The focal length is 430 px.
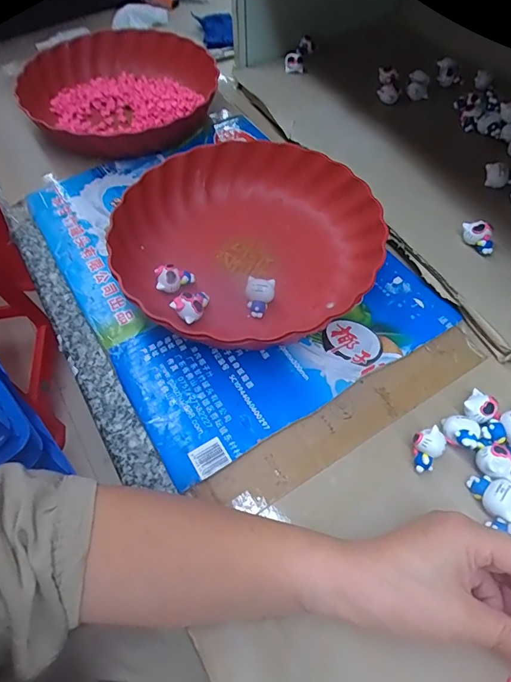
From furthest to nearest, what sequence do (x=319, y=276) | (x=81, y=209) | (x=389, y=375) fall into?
(x=81, y=209)
(x=319, y=276)
(x=389, y=375)

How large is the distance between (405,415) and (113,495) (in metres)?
0.23

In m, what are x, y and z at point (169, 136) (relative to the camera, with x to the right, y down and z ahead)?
(-0.105, -0.249, 0.527)

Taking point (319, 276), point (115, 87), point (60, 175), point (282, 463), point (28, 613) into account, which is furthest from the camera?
point (115, 87)

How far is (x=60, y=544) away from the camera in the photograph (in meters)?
0.25

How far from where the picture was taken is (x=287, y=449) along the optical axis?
0.33 m

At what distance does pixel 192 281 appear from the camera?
408 mm

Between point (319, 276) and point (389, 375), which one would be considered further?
point (319, 276)

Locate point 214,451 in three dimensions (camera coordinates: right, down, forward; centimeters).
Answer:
(-3.1, 8.4, 32.9)

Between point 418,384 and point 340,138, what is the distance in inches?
12.60

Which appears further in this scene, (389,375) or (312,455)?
(389,375)

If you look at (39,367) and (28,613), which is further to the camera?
(39,367)

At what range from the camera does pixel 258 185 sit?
47.9cm

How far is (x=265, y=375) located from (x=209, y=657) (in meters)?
0.20

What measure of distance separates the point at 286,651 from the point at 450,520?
0.13m

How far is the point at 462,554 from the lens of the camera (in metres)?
0.23

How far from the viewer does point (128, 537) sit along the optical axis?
0.25m

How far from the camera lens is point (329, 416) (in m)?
0.35

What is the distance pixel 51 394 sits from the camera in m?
1.13

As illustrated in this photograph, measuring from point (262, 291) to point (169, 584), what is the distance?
232mm

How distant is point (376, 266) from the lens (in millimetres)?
359

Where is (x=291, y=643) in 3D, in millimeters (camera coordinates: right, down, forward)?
(22, 187, 267)

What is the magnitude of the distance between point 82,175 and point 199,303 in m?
0.26
